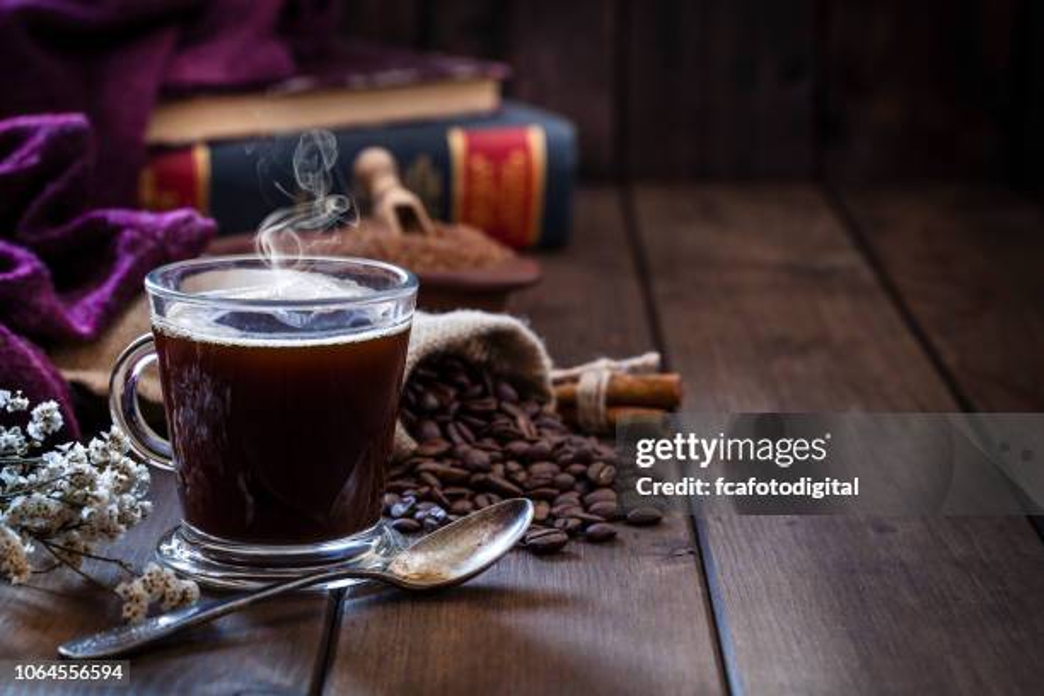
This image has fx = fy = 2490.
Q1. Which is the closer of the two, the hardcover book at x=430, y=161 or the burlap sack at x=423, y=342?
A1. the burlap sack

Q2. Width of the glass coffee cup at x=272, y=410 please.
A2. approx. 8.3 centimetres

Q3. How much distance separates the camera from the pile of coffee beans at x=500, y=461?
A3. approx. 81.2 centimetres

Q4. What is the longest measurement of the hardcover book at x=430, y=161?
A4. approx. 20.5 centimetres

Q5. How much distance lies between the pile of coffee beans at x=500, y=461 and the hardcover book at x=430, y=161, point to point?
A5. approx. 37.8 centimetres

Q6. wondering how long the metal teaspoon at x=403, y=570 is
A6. approx. 14.1 centimetres

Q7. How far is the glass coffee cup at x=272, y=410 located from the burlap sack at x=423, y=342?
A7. approx. 13.0 centimetres

